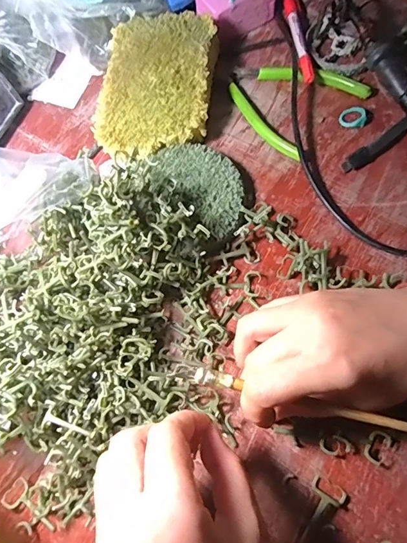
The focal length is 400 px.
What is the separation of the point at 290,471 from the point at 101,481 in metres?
0.13

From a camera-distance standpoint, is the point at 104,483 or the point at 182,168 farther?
the point at 182,168

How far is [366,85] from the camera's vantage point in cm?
37.3

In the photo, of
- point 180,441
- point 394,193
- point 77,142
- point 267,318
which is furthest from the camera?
point 77,142

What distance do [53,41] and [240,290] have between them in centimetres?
29.8

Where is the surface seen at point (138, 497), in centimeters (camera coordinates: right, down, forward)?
(-2.9, 10.2, 17.4)

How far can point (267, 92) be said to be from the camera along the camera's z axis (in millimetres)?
390

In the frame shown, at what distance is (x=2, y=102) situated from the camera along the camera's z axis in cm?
38.2

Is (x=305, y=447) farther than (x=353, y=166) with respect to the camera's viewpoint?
No

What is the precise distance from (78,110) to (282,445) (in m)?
0.37

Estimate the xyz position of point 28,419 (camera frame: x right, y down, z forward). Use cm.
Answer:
(-12.0, 10.1, 26.4)

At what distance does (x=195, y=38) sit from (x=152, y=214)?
0.604 feet

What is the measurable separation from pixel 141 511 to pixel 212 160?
0.26 meters

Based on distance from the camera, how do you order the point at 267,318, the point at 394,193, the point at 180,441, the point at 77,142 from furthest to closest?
the point at 77,142 > the point at 394,193 > the point at 267,318 > the point at 180,441

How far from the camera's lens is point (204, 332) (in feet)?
0.96

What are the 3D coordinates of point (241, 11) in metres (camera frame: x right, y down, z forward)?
(0.037, -0.253, 0.400)

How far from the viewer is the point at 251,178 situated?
1.164ft

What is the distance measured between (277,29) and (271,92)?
79mm

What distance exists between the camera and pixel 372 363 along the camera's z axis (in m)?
0.21

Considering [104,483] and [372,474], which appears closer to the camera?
[104,483]

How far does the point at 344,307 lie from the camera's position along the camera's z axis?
227 mm

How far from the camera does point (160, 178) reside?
33.4cm

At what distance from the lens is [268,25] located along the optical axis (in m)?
0.42
